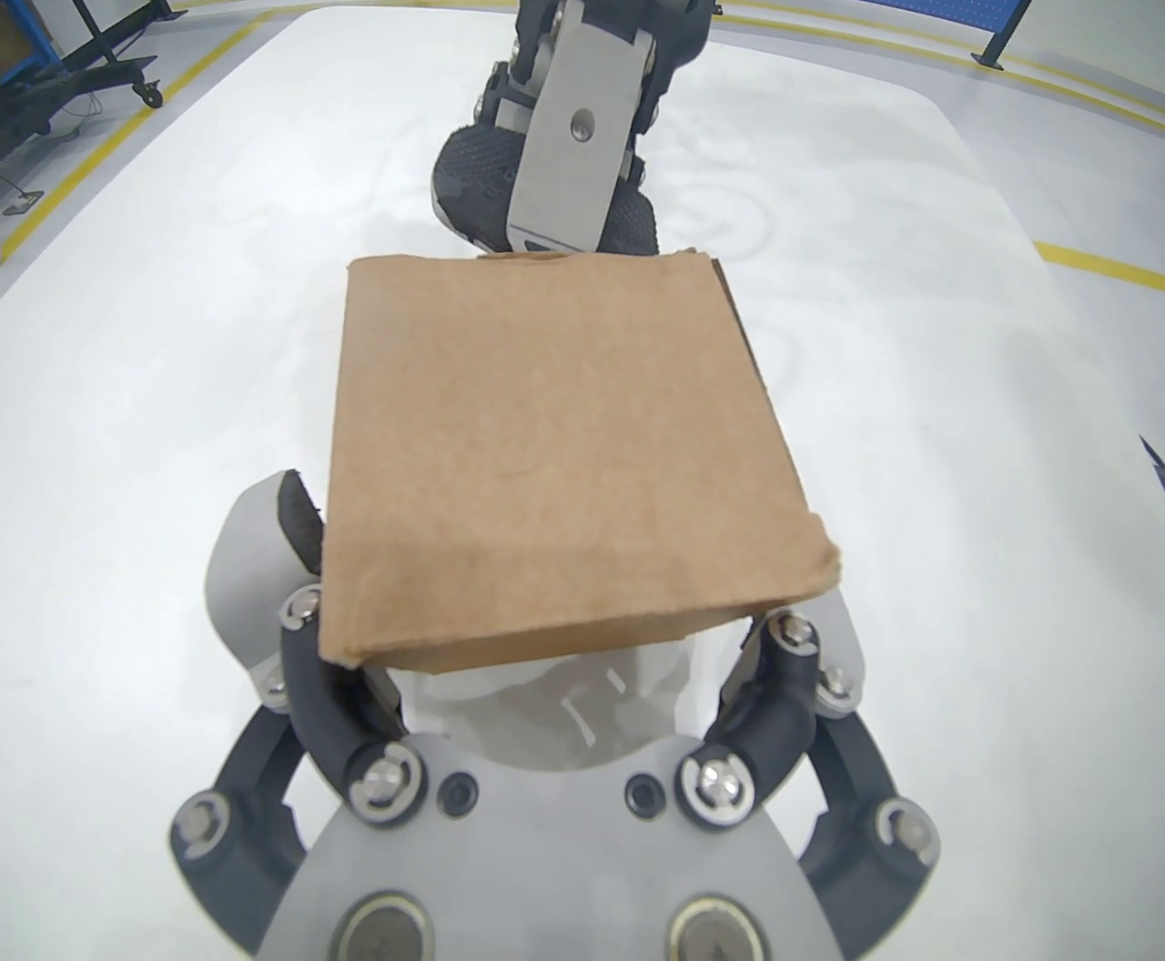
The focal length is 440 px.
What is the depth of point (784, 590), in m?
0.07
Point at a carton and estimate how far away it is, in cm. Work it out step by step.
Pixel: (565, 436)
Edge pixels: (331, 466), (790, 457)
Size in pixels = √((790 - 331)² + (466 - 457)²) = 459 px
Real size ≈ 8.4 cm
Depth = focal length × real size / size in pixels = 440 × 8.4 / 459 = 8.1 cm
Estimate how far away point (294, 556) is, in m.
0.08
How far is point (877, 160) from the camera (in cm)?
29.3
